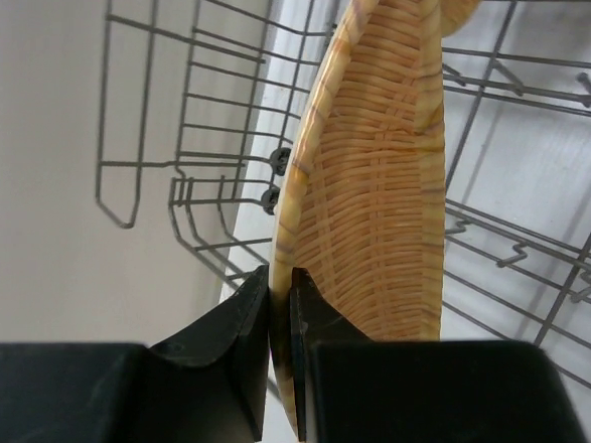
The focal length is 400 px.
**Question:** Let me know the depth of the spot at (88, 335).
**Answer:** ~538 mm

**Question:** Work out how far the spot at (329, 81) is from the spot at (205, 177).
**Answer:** ~347 mm

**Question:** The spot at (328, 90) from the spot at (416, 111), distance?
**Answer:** ~58 mm

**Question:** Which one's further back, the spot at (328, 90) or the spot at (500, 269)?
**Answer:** the spot at (500, 269)

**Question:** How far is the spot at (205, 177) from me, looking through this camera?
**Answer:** ~438 mm

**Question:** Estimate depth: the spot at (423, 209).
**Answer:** ~179 mm

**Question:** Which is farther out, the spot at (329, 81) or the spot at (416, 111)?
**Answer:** the spot at (416, 111)

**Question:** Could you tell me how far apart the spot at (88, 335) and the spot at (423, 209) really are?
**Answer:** ~523 mm

